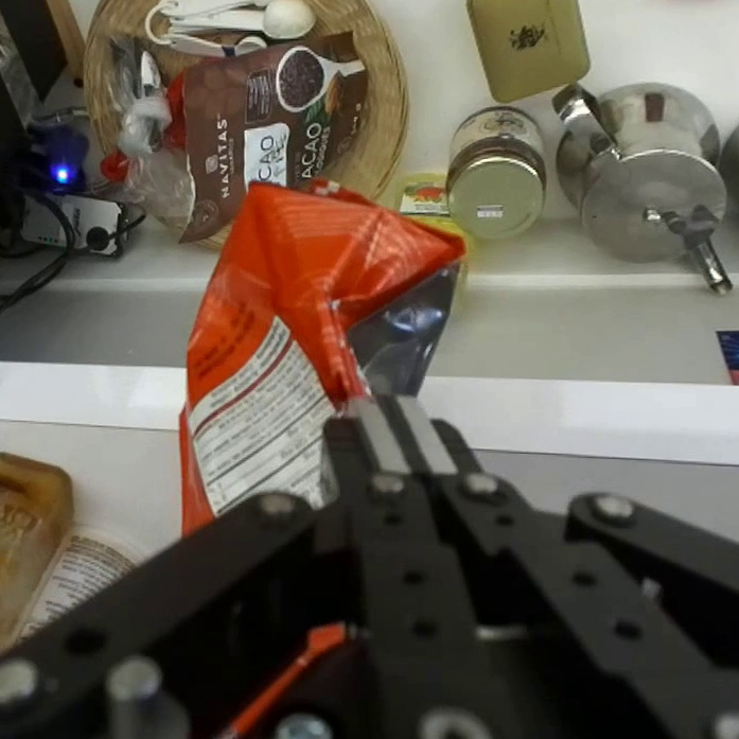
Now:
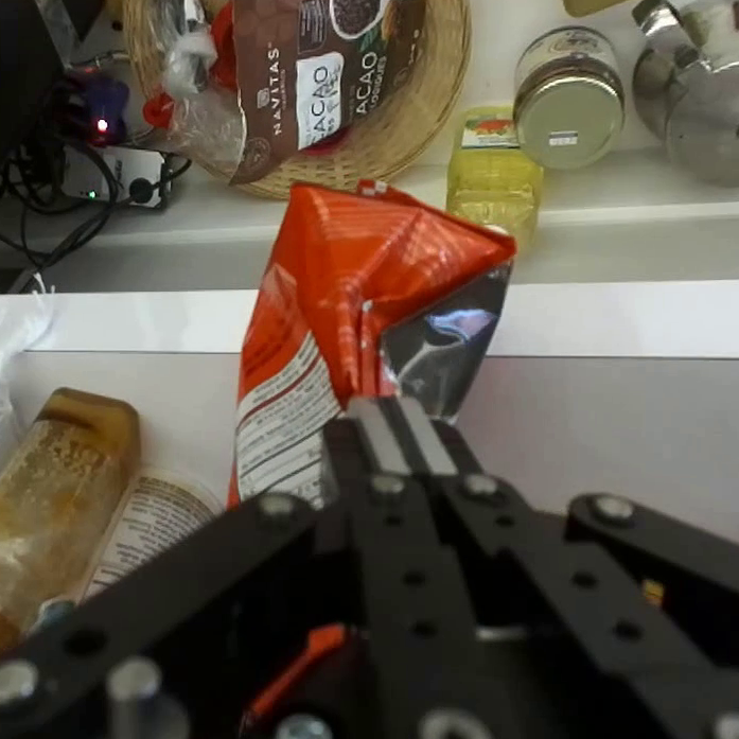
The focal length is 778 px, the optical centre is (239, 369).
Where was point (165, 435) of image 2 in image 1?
[97, 496]
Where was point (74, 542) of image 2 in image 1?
[4, 601]
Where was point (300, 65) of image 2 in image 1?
[248, 134]
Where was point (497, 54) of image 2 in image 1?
[433, 128]
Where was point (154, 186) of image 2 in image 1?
[110, 235]
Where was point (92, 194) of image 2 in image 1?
[50, 240]
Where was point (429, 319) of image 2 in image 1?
moved
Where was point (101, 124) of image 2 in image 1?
[60, 174]
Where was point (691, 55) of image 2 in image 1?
[604, 143]
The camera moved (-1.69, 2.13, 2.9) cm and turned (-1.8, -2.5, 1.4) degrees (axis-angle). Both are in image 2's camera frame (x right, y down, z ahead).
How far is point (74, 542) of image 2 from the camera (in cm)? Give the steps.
In image 1: (4, 601)
Lens distortion: small
Corrected for the turn = (4, 601) rotated by (1.8, 2.5, -1.4) degrees = (48, 577)
Parallax in y = 577 - 542 = 35 px
Pixels from centre = 577 - 369 = 208 px
Depth = (focal length × move down - pixels from centre × move ahead) / parallax = (778 × 2.13 - 208 × 2.9) / 35 = (1657.14 - 603.2) / 35 = 1053.94 / 35 = 30.1 cm
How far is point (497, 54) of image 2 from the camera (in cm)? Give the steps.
In image 1: (433, 128)
Lens distortion: small
Corrected for the turn = (433, 128) rotated by (1.8, 2.5, -1.4) degrees = (465, 93)
Parallax in y = 93 - 54 = 39 px
Pixels from centre = 93 - 369 = -276 px
Depth = (focal length × move down - pixels from centre × move ahead) / parallax = (778 × 2.13 - (-276) × 2.9) / 39 = (1657.14 - (-800.4)) / 39 = 2457.54 / 39 = 63.0 cm
